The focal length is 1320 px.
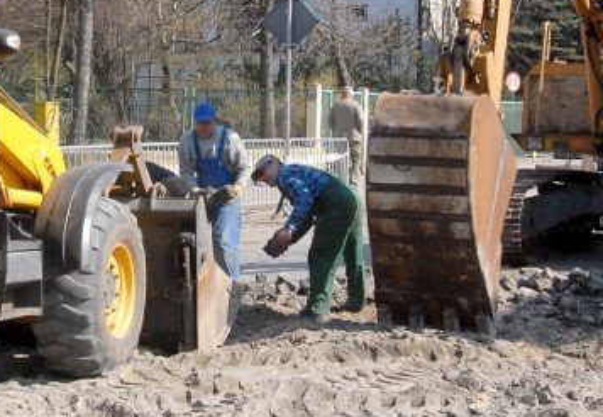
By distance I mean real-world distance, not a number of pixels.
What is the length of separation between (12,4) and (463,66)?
24.8 m

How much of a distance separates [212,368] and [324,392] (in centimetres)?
95

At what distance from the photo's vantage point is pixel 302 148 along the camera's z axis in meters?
20.9

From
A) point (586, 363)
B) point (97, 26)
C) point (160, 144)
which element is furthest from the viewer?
point (97, 26)

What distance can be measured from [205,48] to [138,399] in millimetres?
25221

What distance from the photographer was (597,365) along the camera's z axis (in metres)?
8.19

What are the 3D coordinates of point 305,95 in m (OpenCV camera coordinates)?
(0.08, -2.08, 24.35)

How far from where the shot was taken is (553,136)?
47.0 feet

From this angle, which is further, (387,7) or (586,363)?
(387,7)

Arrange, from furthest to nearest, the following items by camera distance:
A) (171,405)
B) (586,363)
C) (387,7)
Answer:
(387,7) > (586,363) > (171,405)

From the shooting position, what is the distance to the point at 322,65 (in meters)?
34.4

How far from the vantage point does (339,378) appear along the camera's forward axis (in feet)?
24.5

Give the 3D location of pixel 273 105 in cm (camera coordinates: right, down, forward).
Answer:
(-48, -177, 2272)

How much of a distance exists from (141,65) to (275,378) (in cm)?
2391

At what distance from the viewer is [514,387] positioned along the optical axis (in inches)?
287

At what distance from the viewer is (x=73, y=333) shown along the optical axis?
7247 millimetres

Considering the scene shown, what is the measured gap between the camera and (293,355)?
812 cm

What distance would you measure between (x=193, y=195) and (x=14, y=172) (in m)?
1.36

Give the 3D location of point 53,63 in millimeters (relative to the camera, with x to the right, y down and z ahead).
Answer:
(-5478, -3190, 28800)

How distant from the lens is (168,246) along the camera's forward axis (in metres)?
8.49

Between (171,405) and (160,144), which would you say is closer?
(171,405)

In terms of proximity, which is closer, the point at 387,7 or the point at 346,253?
the point at 346,253

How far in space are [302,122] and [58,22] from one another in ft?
31.5
